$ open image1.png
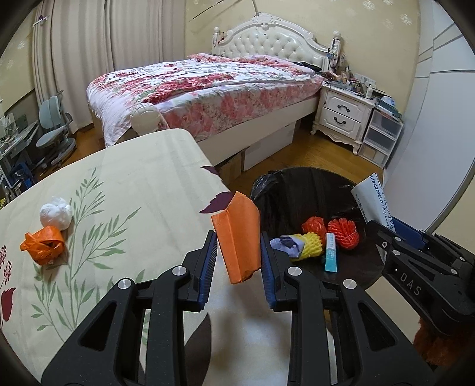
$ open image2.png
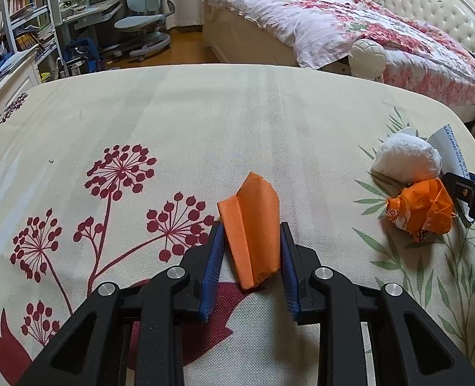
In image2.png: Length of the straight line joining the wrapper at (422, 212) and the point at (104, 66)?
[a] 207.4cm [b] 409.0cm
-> a
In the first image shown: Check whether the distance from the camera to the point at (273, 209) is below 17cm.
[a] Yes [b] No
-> b
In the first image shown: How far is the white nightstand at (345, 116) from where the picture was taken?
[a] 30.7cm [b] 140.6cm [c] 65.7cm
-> b
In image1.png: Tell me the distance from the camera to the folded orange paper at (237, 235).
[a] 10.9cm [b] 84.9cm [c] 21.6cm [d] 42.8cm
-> a
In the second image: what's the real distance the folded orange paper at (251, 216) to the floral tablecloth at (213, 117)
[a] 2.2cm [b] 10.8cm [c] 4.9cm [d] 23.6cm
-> b
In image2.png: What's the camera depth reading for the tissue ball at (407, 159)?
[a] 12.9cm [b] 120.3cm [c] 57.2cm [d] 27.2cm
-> a
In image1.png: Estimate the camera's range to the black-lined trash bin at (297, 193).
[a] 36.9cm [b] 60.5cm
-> a
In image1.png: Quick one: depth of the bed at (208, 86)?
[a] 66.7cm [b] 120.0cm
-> a
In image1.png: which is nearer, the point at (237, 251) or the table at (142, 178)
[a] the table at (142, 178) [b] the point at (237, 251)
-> b
